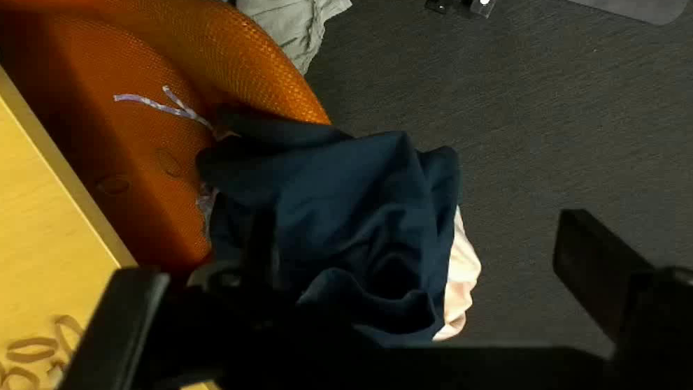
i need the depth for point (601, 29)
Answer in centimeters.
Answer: 117.1cm
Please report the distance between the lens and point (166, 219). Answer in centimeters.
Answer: 66.4cm
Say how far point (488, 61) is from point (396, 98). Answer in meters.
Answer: 0.226m
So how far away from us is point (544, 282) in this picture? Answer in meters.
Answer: 1.482m
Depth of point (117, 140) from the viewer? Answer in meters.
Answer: 0.619m
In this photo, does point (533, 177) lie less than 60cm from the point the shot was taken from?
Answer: no
